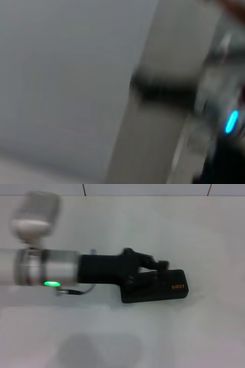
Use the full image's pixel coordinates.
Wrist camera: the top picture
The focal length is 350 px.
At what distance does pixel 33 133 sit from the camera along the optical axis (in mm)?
793

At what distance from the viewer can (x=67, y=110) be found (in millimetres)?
794

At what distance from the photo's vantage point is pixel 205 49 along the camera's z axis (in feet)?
5.97

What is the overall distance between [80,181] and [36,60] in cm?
30.0

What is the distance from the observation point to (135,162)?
5.366ft

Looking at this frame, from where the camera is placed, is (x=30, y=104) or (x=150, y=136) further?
(x=150, y=136)

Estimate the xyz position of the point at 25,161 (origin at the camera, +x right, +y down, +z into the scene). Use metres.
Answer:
(-0.223, 0.160, 0.802)

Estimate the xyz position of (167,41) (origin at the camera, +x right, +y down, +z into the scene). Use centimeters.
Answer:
(22.3, -25.1, 180.5)

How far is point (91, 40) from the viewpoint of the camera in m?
0.77

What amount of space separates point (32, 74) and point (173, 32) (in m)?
1.16

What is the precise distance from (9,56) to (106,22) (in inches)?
8.81

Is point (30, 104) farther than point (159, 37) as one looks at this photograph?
No

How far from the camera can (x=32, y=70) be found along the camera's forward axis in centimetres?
76.5

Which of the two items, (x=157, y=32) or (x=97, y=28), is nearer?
(x=97, y=28)

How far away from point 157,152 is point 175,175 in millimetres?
160

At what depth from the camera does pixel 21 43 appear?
29.23 inches

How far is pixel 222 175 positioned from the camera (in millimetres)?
1000

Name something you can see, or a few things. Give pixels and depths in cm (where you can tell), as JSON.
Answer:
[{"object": "blue light", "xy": [231, 122]}, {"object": "pale wall", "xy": [56, 56], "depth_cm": 76.4}]
